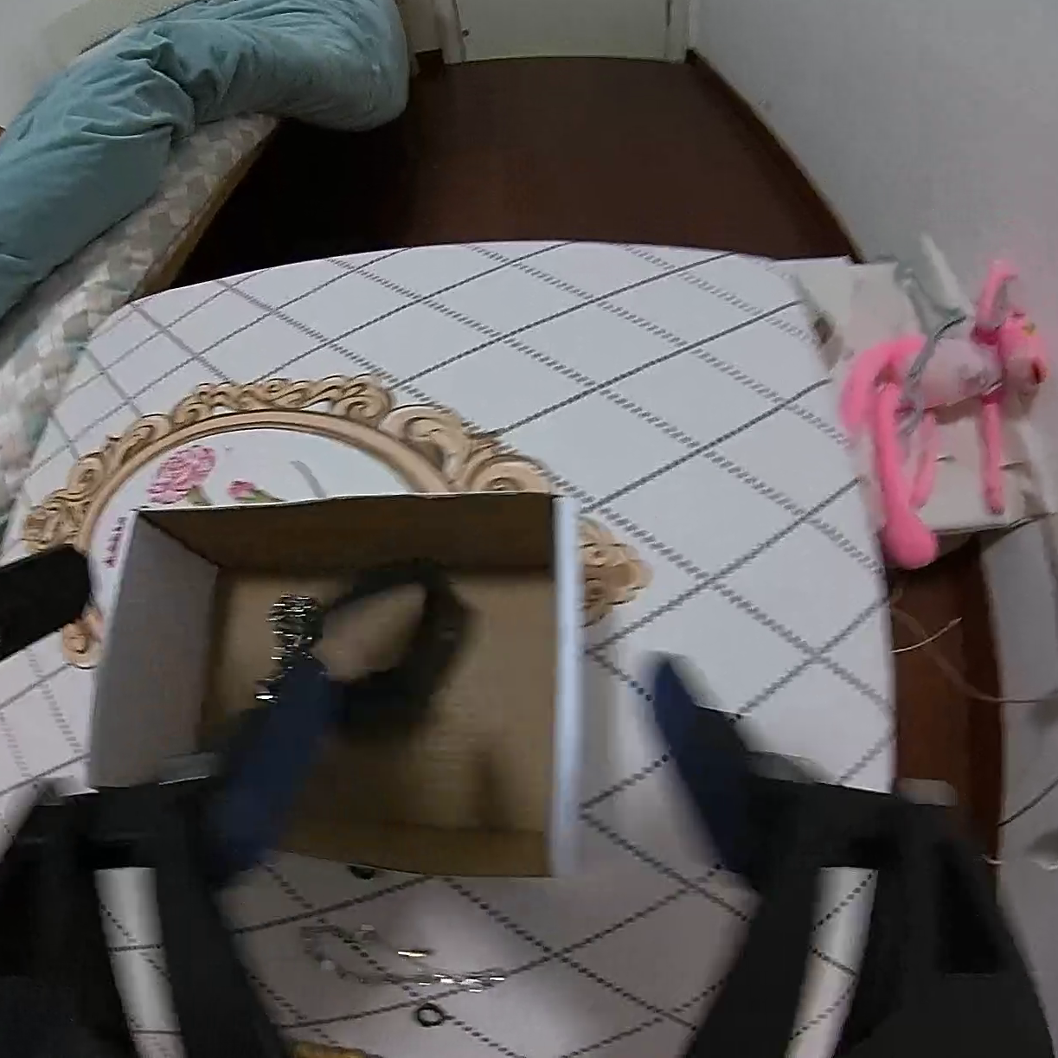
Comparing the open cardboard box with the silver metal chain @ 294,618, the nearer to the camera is the open cardboard box.
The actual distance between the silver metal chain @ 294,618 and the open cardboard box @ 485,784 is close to 115 mm.
